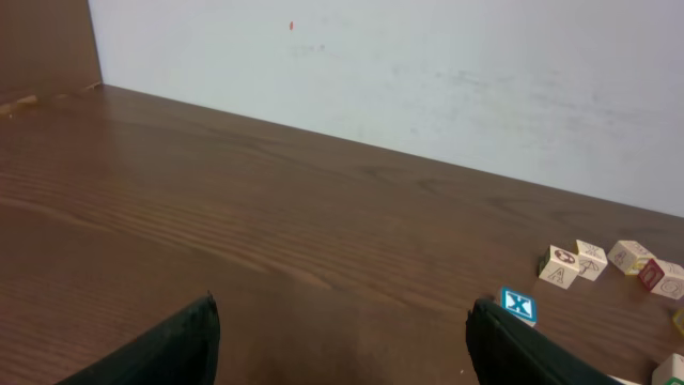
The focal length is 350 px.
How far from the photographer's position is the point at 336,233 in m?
0.394

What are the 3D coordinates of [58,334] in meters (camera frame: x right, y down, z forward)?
(-0.206, 0.101, 0.247)

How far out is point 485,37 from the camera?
502mm

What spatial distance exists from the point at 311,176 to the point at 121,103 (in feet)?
1.263

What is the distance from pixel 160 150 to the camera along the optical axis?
0.490 m

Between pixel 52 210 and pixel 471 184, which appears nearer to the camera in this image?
pixel 52 210

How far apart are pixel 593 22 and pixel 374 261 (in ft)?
1.460

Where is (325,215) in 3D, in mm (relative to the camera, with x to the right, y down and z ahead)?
(-24, 27, 421)

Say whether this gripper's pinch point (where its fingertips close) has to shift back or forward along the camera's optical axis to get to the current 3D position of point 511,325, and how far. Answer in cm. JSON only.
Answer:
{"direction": "back", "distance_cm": 1.9}

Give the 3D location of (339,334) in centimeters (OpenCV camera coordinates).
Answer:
(-0.5, 11.6, 28.5)

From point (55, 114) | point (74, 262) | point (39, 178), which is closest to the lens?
point (74, 262)

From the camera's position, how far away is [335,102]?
23.31 inches

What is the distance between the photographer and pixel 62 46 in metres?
0.567

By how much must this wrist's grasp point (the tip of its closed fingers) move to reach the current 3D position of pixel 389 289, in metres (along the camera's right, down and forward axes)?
(0.044, 0.059, 0.240)

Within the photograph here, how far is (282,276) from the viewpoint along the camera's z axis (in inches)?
12.92

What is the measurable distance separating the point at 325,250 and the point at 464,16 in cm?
38.9

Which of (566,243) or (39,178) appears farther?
(566,243)

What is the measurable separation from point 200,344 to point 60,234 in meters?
0.336

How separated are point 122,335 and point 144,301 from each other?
0.032 m

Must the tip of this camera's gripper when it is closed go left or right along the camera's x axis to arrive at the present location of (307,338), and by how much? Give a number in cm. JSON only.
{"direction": "left", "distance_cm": 2.9}

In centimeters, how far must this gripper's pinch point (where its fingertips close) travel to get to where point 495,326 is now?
3.9

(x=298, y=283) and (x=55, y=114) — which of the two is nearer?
(x=298, y=283)

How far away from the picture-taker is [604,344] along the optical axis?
319mm

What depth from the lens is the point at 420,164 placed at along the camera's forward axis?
58.4 cm

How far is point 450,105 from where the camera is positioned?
0.557m

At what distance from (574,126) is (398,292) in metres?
0.418

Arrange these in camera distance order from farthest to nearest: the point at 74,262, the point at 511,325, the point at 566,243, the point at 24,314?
the point at 566,243, the point at 74,262, the point at 24,314, the point at 511,325
